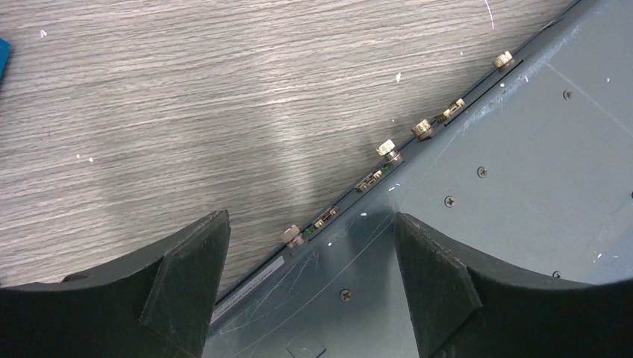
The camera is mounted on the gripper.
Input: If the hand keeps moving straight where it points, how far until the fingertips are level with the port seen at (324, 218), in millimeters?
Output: 11mm.
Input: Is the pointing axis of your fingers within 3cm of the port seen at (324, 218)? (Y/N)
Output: Y.
